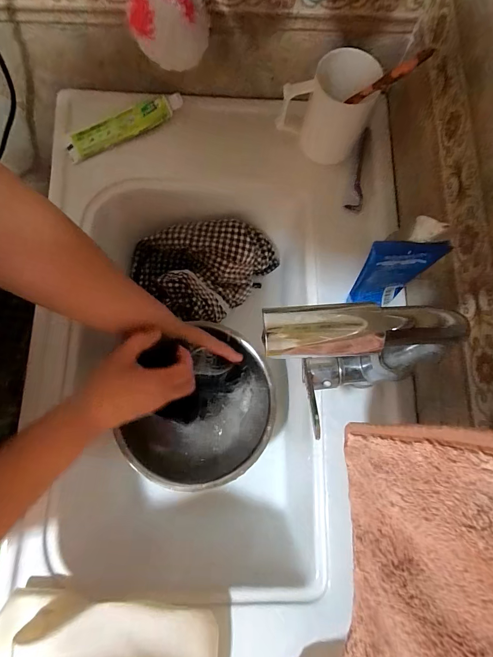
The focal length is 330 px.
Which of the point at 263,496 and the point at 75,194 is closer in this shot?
the point at 75,194

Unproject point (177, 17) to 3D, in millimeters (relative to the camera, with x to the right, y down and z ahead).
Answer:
(-67, -303, 317)

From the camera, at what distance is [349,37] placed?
404mm

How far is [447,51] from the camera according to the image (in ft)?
1.112

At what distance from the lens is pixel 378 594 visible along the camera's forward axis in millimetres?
248

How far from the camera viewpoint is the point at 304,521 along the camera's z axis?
474 mm

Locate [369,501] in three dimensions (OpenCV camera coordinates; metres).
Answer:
(0.101, 0.142, 0.267)

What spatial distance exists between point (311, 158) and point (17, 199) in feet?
1.174

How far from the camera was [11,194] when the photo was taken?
0.852 feet

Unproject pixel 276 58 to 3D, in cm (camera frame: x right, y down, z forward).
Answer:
(4.0, -35.6, 42.9)

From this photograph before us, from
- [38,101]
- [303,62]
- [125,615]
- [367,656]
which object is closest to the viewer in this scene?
[367,656]

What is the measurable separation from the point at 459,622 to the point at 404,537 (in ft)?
0.189

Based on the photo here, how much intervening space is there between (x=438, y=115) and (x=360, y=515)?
16.13 inches

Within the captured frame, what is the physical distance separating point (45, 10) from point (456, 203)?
507 mm

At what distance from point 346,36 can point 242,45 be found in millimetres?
130

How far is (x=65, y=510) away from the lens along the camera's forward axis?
459 mm

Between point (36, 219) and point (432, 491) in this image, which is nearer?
point (432, 491)

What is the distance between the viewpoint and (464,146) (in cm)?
31.3

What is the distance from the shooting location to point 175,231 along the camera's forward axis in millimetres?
477

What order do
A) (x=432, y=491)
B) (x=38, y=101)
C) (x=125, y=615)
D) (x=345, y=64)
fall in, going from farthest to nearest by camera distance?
(x=38, y=101)
(x=345, y=64)
(x=125, y=615)
(x=432, y=491)

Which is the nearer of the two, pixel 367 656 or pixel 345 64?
pixel 367 656

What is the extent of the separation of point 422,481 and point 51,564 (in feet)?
1.330

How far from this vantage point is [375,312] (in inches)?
6.94
